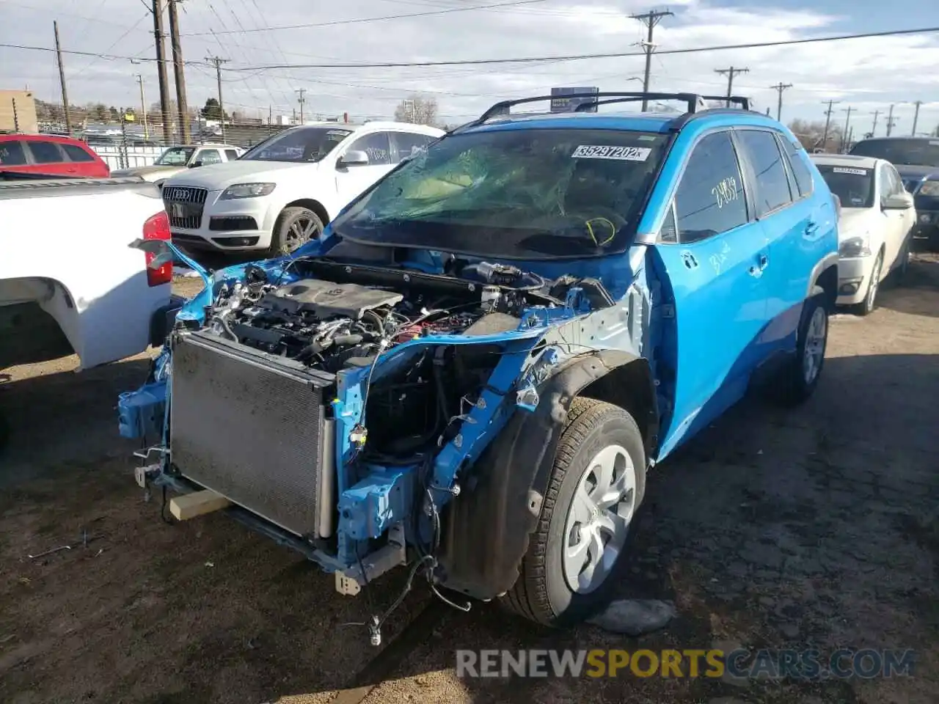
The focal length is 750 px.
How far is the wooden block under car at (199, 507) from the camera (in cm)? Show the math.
Opposite edges: (170, 513), (226, 498)
True size: about 22.2 cm
Apparent size = sqrt((226 - 170)^2 + (513 - 498)^2) = 58 px
Distance = focal length * true size / apparent size = 750 * 22.2 / 58 = 287.1 cm
